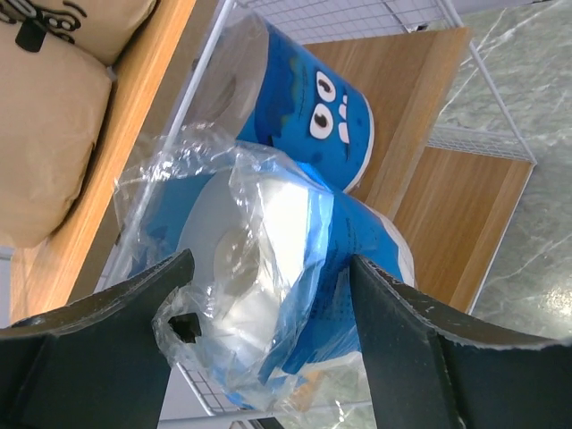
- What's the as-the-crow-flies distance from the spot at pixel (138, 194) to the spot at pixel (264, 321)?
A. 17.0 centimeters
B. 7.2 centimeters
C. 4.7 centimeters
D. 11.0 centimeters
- B
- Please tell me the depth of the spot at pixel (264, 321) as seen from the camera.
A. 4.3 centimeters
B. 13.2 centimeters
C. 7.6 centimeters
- B
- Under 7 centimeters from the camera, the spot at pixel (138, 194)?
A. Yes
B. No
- B
